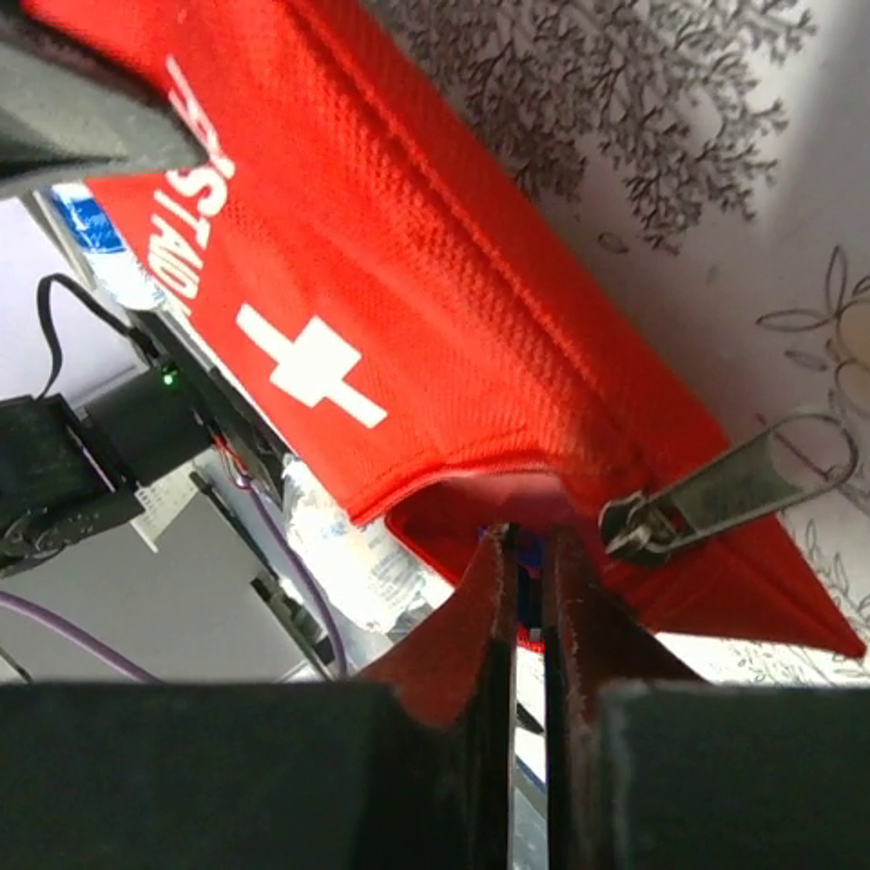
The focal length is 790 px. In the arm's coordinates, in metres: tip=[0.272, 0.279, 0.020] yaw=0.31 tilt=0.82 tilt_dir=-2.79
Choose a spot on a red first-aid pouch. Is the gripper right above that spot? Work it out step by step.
Red first-aid pouch: pixel (437, 357)
Going straight down, the gripper lands at: (607, 481)
Error right in the picture ≈ -0.021 m
Error up in the picture ≈ 0.035 m
Picture right, in the arm's axes = (cos(yaw), sin(yaw)) = (cos(0.31), sin(0.31)) = (0.952, 0.305)
Picture up, in the arm's axes = (-sin(yaw), cos(yaw)) = (-0.305, 0.952)
Move = error right × picture right + error up × picture up = -0.021 × (0.952, 0.305) + 0.035 × (-0.305, 0.952) = (-0.031, 0.027) m
Goal = tip + move = (0.272, 0.279) + (-0.031, 0.027) = (0.241, 0.306) m
Length of the move = √((-0.031)² + 0.027²) = 0.041 m
Lined up (within 0.02 m)? 0.041 ≥ 0.02, so no
